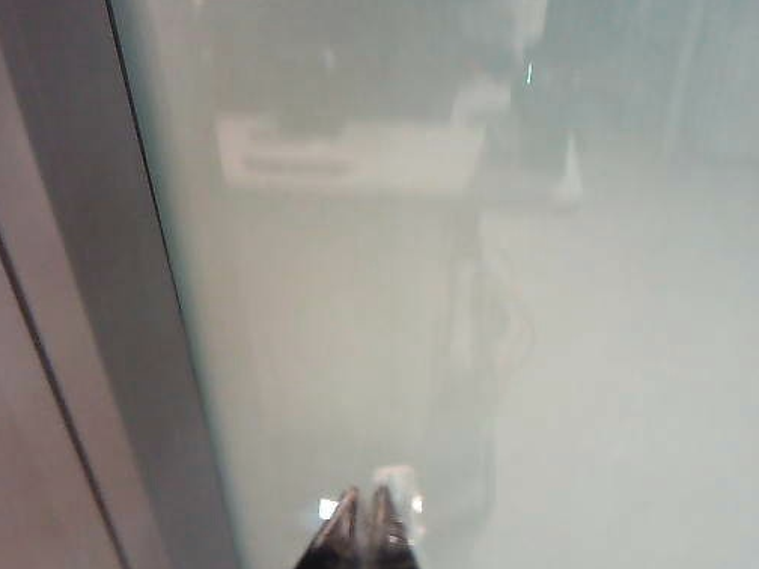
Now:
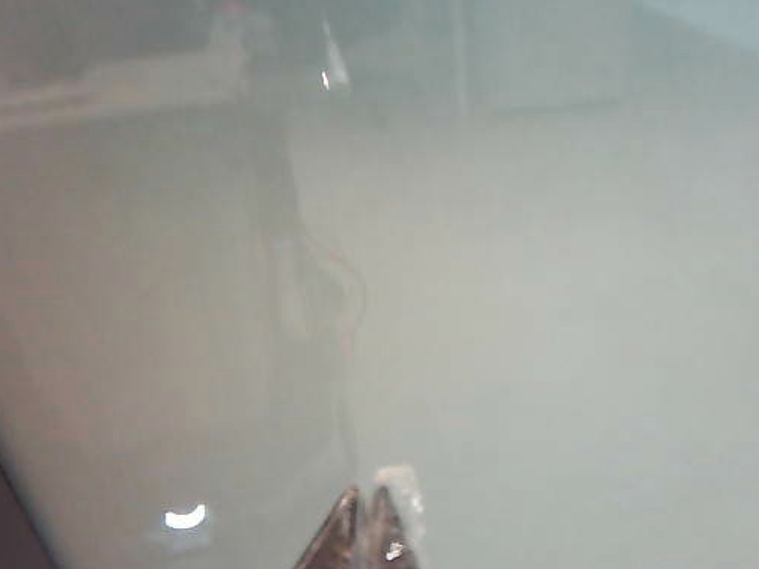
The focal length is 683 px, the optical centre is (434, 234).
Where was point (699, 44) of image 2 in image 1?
out of view
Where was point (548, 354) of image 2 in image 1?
out of view
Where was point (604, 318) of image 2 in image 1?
out of view
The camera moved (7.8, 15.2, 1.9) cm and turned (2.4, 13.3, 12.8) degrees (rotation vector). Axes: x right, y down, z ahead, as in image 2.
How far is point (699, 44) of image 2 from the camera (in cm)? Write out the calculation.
In image 1: out of view, so can't triangulate
Estimated depth ≈ 33.9 cm
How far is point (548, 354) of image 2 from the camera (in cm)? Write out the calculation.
In image 1: out of view, so can't triangulate
Estimated depth ≈ 42.0 cm
